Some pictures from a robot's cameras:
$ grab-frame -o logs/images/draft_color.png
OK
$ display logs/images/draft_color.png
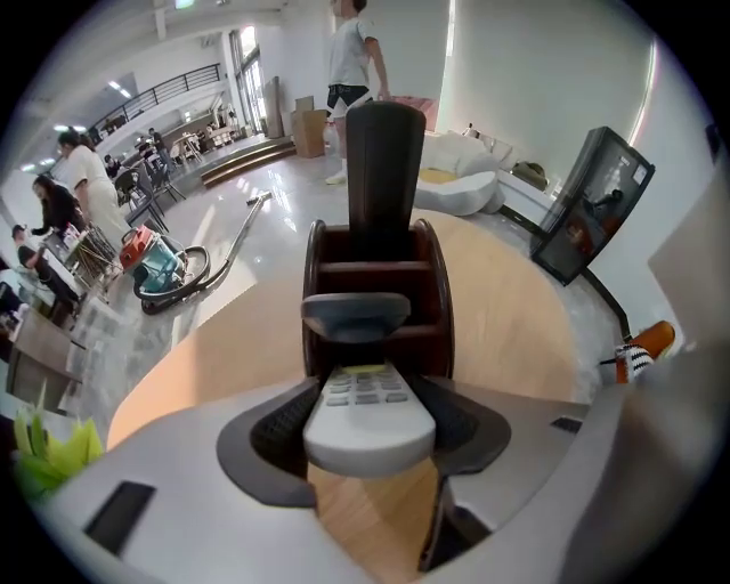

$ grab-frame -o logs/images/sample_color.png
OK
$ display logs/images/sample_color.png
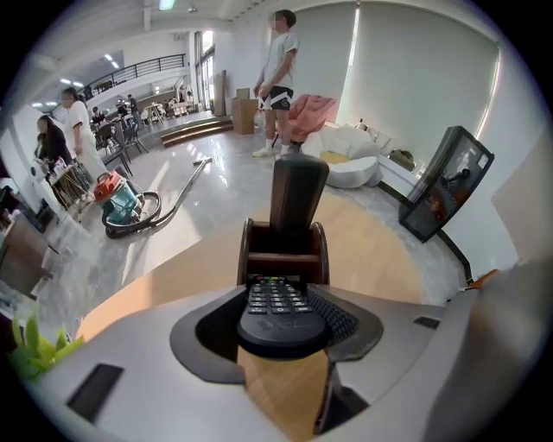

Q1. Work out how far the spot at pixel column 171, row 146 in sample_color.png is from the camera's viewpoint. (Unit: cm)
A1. 201.4

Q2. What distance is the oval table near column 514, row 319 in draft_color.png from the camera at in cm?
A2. 22.0

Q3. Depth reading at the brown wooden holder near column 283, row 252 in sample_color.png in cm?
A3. 14.7

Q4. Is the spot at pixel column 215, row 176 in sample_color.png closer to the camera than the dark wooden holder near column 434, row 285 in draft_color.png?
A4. No.

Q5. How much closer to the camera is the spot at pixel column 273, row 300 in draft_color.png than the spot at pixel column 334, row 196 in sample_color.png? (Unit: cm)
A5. 18.3

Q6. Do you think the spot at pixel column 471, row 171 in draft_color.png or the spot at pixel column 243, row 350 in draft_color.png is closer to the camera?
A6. spot at pixel column 243, row 350 in draft_color.png

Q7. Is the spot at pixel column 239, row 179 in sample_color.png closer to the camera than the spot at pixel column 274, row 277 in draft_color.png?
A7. No.

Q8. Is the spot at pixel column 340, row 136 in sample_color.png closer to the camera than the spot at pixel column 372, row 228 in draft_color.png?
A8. No.

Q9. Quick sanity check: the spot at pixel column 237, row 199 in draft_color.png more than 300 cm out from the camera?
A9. No.

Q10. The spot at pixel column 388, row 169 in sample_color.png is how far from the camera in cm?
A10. 127.0

